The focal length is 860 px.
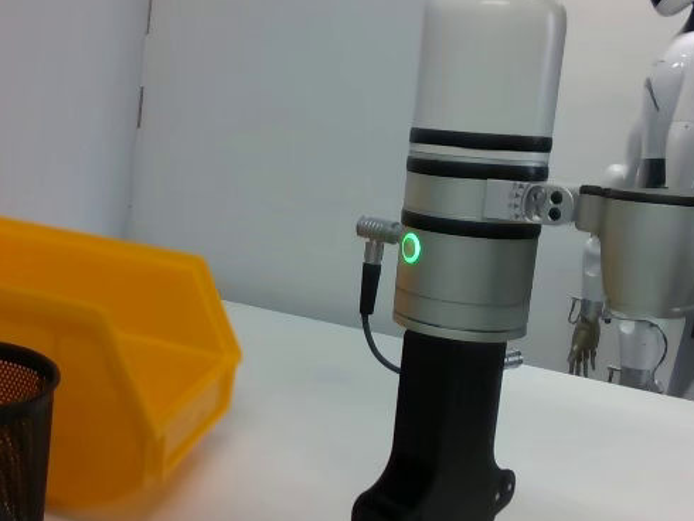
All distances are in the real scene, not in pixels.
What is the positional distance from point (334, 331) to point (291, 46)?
292 millimetres

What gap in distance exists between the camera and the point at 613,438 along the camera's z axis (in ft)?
2.268

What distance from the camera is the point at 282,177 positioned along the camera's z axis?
2.943ft

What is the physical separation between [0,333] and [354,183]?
49.7 centimetres

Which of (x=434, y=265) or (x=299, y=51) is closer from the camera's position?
(x=434, y=265)

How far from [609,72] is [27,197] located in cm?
210.5

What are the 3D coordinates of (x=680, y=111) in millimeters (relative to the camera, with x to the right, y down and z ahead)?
(693, -312, 1864)

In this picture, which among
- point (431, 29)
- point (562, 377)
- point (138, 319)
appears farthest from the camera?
point (562, 377)

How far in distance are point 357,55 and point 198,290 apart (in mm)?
397

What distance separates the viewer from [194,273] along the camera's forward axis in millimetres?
545

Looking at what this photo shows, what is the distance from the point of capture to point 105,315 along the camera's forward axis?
1.373 ft

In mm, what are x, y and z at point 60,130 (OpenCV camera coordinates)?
(-258, -117, 767)

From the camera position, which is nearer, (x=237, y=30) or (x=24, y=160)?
(x=24, y=160)

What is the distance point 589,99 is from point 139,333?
2212 mm

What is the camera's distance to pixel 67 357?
42.9cm

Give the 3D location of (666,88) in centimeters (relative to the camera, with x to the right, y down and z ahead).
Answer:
(70.5, -38.2, 198.0)

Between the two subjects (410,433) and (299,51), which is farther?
(299,51)

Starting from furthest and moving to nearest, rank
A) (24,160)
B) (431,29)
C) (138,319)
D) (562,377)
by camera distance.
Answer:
1. (562,377)
2. (24,160)
3. (138,319)
4. (431,29)

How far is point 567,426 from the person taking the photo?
27.39 inches

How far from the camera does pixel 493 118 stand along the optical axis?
0.322 m

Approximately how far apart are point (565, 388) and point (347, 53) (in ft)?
1.254

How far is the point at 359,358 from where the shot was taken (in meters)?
0.775

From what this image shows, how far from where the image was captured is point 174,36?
2.945ft
